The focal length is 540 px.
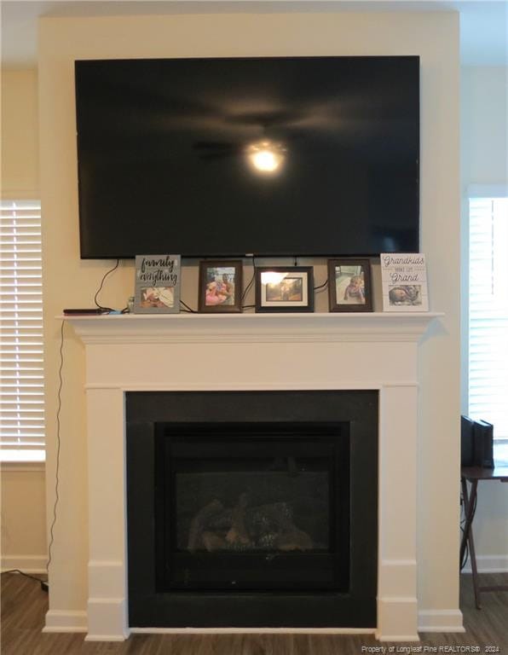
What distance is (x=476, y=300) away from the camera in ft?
9.80

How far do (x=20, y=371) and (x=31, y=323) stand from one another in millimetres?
282

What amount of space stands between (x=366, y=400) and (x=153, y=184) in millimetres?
1348

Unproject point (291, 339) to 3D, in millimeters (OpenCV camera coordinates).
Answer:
(164, 55, 2389)

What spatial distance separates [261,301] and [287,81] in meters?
0.97

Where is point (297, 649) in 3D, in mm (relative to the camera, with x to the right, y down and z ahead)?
(184, 1379, 2316)

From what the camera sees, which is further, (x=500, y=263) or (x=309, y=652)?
(x=500, y=263)

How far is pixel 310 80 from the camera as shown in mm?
2355

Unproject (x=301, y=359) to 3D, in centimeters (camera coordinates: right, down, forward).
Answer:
(21, 14, 240)

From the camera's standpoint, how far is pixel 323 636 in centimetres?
241

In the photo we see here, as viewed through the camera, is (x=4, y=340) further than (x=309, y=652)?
Yes

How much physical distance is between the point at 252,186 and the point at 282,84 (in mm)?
457

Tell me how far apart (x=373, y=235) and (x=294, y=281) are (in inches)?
15.8

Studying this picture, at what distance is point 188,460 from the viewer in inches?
98.3

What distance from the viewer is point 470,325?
118 inches

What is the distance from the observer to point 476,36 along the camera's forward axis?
2566 mm

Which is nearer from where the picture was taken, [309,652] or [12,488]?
[309,652]

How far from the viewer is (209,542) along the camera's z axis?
2529 millimetres

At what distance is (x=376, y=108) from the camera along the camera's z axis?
2367 mm

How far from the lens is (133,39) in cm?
242

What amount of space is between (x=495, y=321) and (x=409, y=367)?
0.90m
